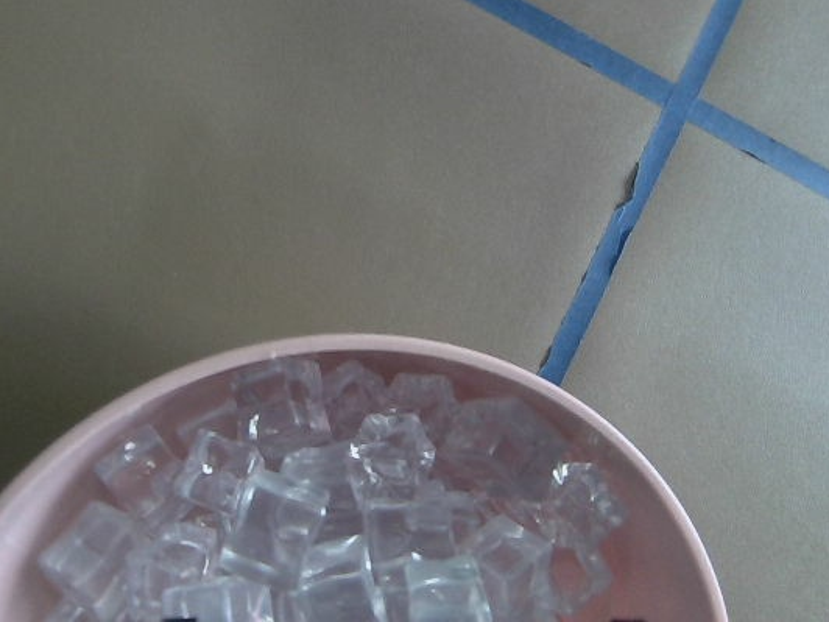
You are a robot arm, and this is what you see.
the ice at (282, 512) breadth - 2.2 centimeters
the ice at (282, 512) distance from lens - 19.2 centimeters
